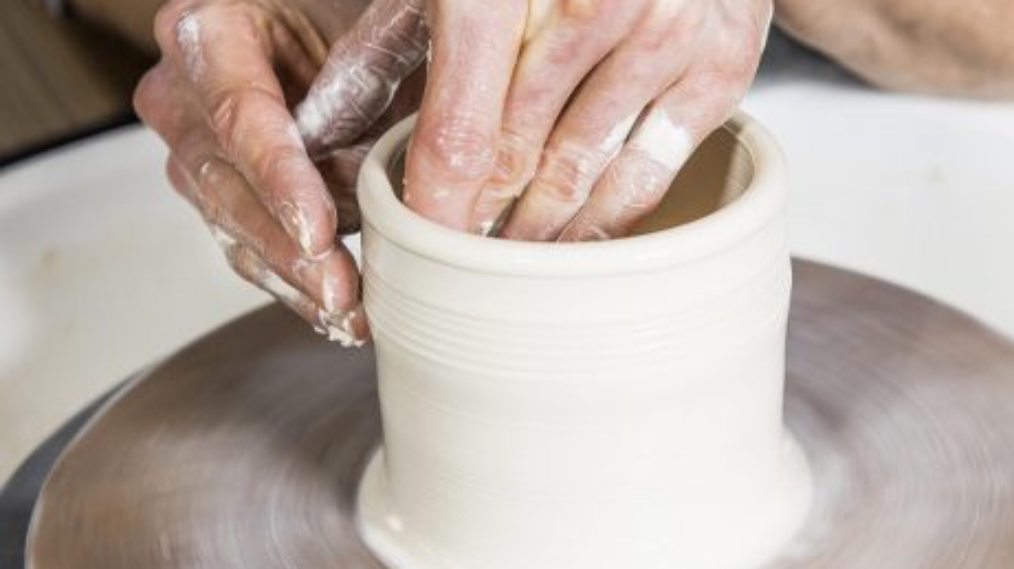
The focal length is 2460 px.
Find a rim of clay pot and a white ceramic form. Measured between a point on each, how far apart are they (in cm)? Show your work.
Rim of clay pot: pixel (579, 253), depth ≈ 64.9 cm
White ceramic form: pixel (583, 394), depth ≈ 66.5 cm
Offset across the image ≈ 3.8 cm
Depth offset = 66.5 − 64.9 = 1.6 cm
Straight-line distance = √(offset across the image² + depth offset²) = √(3.8² + 1.6²) = 4.1 cm
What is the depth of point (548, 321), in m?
0.655
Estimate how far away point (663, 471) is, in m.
0.686
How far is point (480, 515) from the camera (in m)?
0.693
